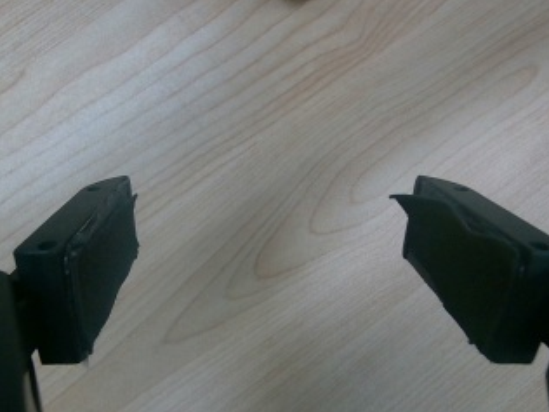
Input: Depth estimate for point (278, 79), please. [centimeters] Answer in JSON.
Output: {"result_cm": 16.7}
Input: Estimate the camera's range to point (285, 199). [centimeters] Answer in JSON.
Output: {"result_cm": 16.4}
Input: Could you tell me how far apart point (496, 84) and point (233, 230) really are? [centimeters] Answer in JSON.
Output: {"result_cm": 13.6}
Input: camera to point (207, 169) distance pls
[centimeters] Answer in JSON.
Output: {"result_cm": 16.1}
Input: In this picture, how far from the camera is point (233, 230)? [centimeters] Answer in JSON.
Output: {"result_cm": 16.1}
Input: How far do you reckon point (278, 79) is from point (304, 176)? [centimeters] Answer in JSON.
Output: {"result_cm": 4.5}
